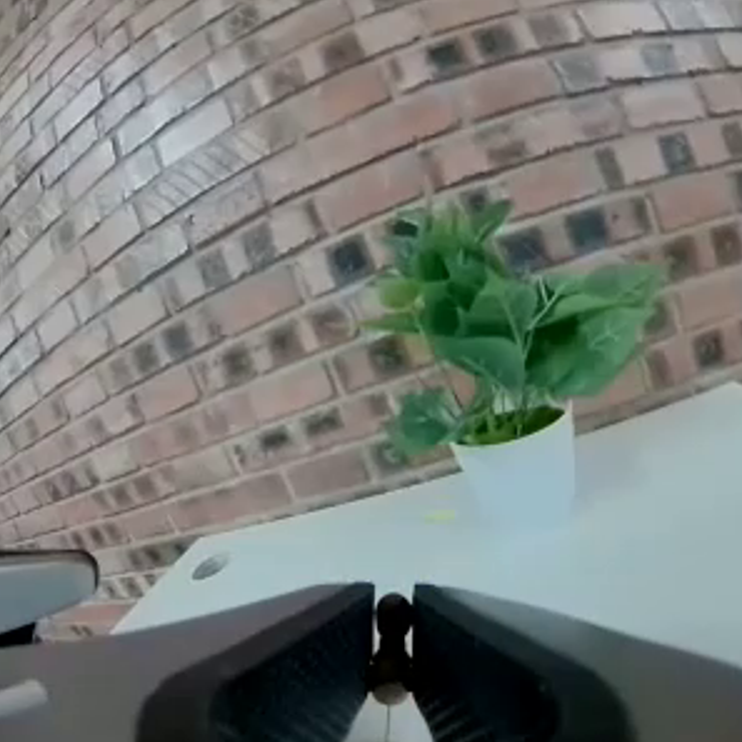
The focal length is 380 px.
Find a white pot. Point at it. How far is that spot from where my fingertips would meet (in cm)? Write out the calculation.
Where the fingertips would meet: pixel (375, 582), depth ~ 10.7 cm
White pot: pixel (520, 478), depth ~ 28.3 cm
Forward = object depth - fingertip depth = 28.3 - 10.7 = 17.6 cm
Right of the fingertips ~ 10.2 cm
Down from the fingertips ~ 0.4 cm
Total distance = sqrt(forward**2 + right**2 + down**2) = sqrt(17.6**2 + 10.2**2 + 0.4**2) = 20.3 cm
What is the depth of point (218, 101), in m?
0.373
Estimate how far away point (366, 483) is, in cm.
49.0
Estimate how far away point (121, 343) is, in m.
0.479
